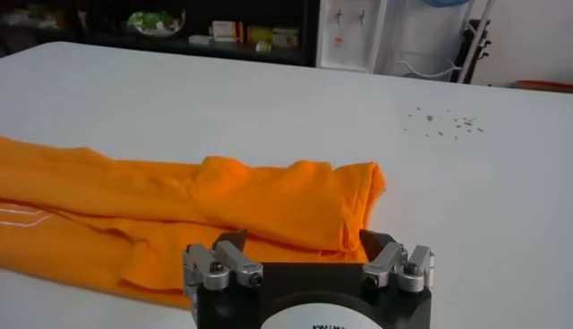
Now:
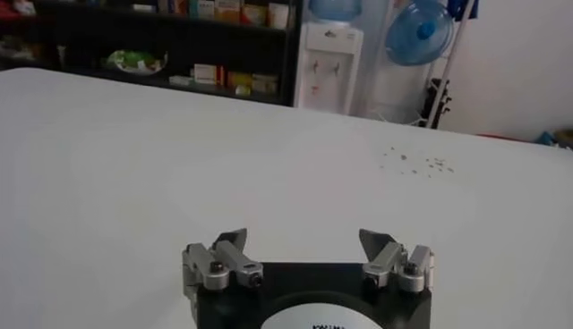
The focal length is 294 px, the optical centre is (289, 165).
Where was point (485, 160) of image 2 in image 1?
[521, 117]
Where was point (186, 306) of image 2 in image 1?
hidden
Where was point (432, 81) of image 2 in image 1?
[470, 23]
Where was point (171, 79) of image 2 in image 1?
[190, 38]
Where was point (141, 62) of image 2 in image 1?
[159, 23]
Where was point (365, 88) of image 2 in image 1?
[394, 36]
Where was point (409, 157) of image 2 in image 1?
[436, 118]
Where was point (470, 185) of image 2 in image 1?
[501, 147]
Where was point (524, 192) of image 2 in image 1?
[562, 153]
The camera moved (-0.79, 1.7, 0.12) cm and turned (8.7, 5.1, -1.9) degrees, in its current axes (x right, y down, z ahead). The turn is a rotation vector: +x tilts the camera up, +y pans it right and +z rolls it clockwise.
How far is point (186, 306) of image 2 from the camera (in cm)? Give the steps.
Match in image 1: hidden, so can't triangulate
Depth by eye ≈ 22.3 cm
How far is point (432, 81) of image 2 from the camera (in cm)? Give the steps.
Match in image 1: (470, 23)
Lens distortion: small
With the camera's turn undone = (470, 23) rotated by (-8.7, -5.1, 1.9) degrees = (430, 85)
Disparity in y = 85 − 81 = 4 px, too small to triangulate
Depth by eye ≈ 166.3 cm
